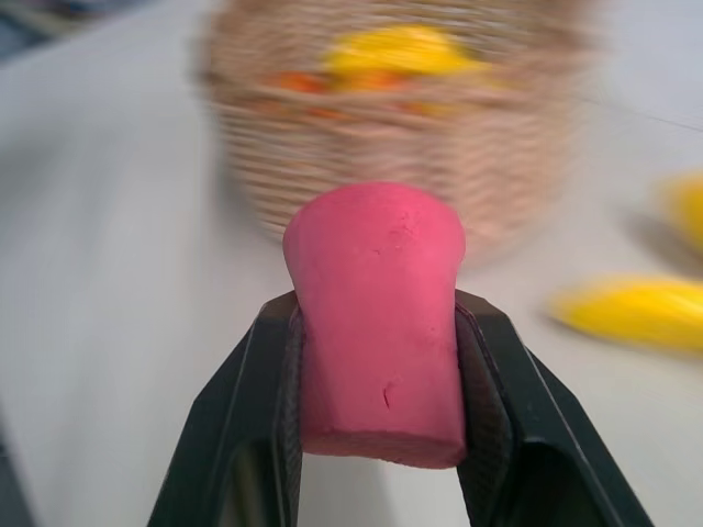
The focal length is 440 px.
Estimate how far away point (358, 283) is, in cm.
7.9
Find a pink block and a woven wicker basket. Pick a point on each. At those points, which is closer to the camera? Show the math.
Pink block: pixel (375, 249), depth ≈ 8.3 cm
Woven wicker basket: pixel (491, 158), depth ≈ 17.7 cm
Compare the depths: 8.3 < 17.7
Closer to the camera: pink block
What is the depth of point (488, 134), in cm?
16.7
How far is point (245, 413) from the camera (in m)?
0.060
